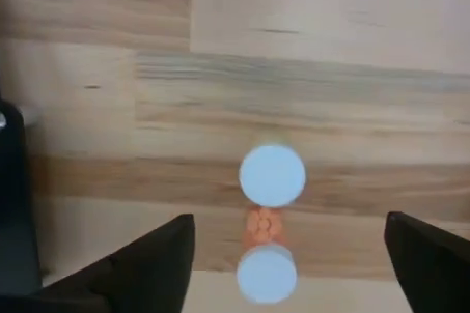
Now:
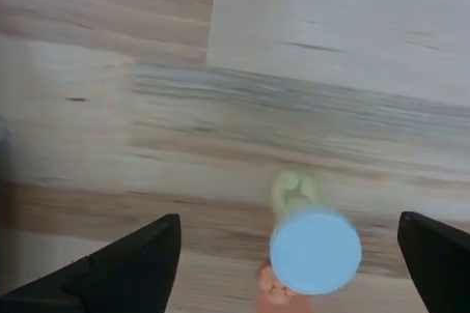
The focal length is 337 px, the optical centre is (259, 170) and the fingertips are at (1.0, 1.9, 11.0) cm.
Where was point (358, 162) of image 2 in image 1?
[320, 121]
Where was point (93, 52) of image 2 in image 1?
[103, 48]
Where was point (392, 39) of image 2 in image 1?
[341, 20]
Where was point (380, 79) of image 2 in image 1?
[333, 52]
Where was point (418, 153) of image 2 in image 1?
[369, 110]
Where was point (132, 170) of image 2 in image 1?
[139, 140]
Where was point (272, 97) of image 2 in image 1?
[246, 74]
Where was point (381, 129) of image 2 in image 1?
[337, 92]
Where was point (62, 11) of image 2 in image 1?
[77, 19]
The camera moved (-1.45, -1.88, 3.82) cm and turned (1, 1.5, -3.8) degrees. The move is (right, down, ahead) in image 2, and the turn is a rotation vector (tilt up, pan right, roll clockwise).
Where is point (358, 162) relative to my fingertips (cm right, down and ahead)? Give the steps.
Match in image 1: (320, 121)
Lens distortion: small
With the camera's turn undone = (320, 121) rotated by (-1, -1.5, 3.8) degrees = (314, 131)
Shift in x = 314 − 358 = -44 px
Pixels from centre = 314 − 259 = 55 px
Depth = (focal length × move right − pixels from centre × move ahead) ÷ shift = (337 × (-1.45) − 55 × 3.82) ÷ (-44) = (-488.65 − 210.1) ÷ (-44) = -698.75 ÷ (-44) = 15.9 cm
Right of the camera = (x − centre x) × depth ÷ focal length = (358 − 259) × 15.9 ÷ 337 = 4.7 cm
Down from the camera = (y − centre y) × depth ÷ focal length = (162 − 170) × 15.9 ÷ 337 = -0.4 cm
From the fingertips = (right, down, depth) − fingertips = (4.7, -0.4, 15.9) − (1.0, 1.9, 11.0) = (3.7, -2.3, 4.9) cm
Would the fingertips close on that exact spot? no
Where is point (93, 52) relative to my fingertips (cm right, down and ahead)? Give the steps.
Match in image 1: (103, 48)
Lens distortion: small
With the camera's turn undone = (103, 48) rotated by (-1, -1.5, 3.8) degrees = (102, 43)
Shift in x = 102 − 93 = 9 px, too small to triangulate
Depth by eye ≈ 14.3 cm
Right of the camera = (x − centre x) × depth ÷ focal length = (93 − 259) × 14.3 ÷ 337 = -7.0 cm
Down from the camera = (y − centre y) × depth ÷ focal length = (52 − 170) × 14.3 ÷ 337 = -5.0 cm
From the fingertips = (right, down, depth) − fingertips = (-7.0, -5.0, 14.3) − (1.0, 1.9, 11.0) = (-8.0, -6.9, 3.3) cm
Would the fingertips close on that exact spot? no
